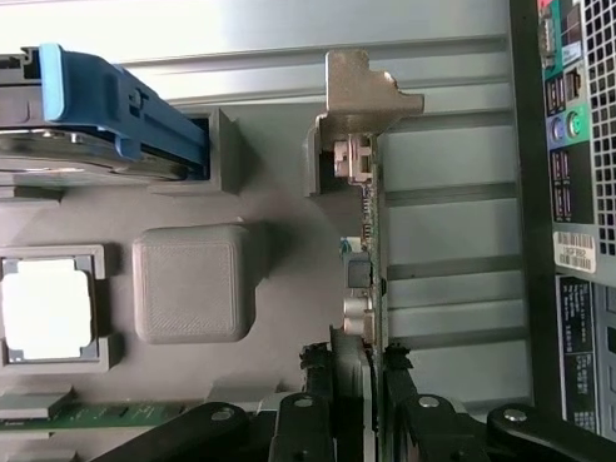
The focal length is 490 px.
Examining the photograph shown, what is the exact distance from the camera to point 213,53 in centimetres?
26.5

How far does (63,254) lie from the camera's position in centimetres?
25.4

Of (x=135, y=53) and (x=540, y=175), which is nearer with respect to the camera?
(x=540, y=175)

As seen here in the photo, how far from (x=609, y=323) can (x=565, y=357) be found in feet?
0.094

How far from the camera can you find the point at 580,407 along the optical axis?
0.251 metres

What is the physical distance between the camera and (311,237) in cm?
26.2

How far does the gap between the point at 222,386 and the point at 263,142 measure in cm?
13.2

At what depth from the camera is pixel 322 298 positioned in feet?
0.866

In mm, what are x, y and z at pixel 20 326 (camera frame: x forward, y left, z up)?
(251, 144, -48)

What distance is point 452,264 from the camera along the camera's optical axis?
0.267 metres

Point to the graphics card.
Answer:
(371, 229)

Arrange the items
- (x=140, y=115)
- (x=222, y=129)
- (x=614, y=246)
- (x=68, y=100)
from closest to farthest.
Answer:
(x=68, y=100)
(x=140, y=115)
(x=614, y=246)
(x=222, y=129)

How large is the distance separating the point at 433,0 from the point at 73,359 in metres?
0.267

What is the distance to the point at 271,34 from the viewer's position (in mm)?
264

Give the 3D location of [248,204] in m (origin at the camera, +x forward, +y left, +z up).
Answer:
(0.263, 0.031, 0.014)

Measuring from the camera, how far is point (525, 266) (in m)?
0.251

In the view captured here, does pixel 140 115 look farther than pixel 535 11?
No

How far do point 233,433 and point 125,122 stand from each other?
0.083 meters
